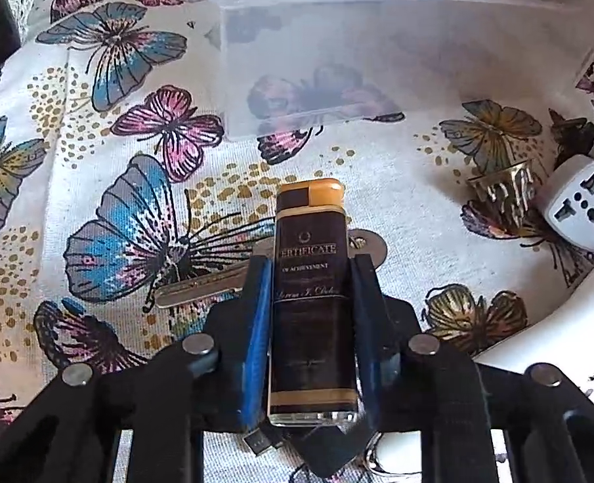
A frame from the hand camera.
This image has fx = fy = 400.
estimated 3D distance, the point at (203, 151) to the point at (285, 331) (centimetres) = 10.0
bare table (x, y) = not in frame
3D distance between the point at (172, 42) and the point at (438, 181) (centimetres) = 16.2
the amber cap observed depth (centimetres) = 12.5
